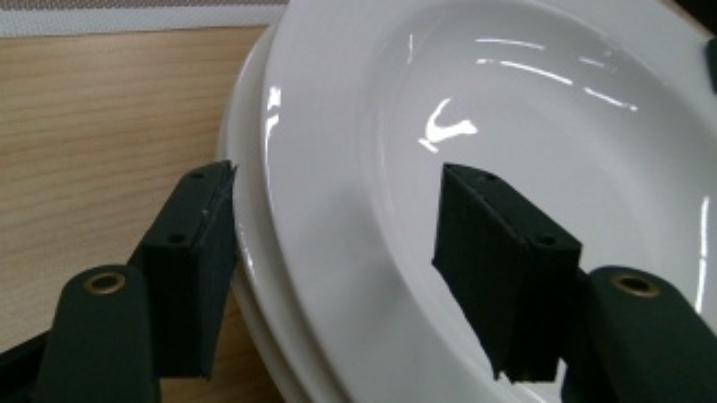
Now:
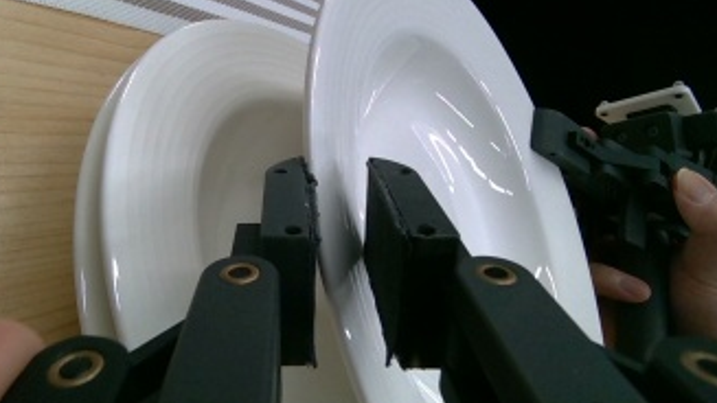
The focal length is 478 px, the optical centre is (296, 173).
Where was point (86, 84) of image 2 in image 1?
[226, 84]
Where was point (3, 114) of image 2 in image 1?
[167, 125]
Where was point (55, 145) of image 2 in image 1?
[210, 141]
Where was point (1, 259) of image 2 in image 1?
hidden
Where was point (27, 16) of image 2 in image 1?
[171, 41]
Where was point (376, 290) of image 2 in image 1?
moved
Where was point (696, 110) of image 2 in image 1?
out of view
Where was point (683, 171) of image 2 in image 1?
out of view
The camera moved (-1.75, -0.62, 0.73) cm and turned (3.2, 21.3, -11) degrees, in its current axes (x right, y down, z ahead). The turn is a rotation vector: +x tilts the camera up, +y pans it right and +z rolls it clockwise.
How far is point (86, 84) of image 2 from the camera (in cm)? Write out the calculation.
In image 1: (226, 84)
Lens distortion: small
With the camera's turn undone = (226, 84) rotated by (-3.2, -21.3, 11) degrees = (47, 70)
Disparity in x = 47 − 86 = -39 px
Pixels from centre = 47 − 296 = -249 px
Depth = (focal length × move right − pixels from centre × move ahead) / disparity = (478 × (-1.75) − (-249) × 0.73) / (-39) = (-836.5 − (-181.77)) / (-39) = -654.73 / (-39) = 16.8 cm
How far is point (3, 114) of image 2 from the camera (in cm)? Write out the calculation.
In image 1: (167, 125)
Lens distortion: small
With the camera's turn undone = (167, 125) rotated by (-3.2, -21.3, 11) degrees = (-41, 98)
Disparity in x = -41 − 3 = -44 px
Pixels from centre = -41 − 296 = -337 px
Depth = (focal length × move right − pixels from centre × move ahead) / disparity = (478 × (-1.75) − (-337) × 0.73) / (-44) = (-836.5 − (-246.01)) / (-44) = -590.49 / (-44) = 13.4 cm
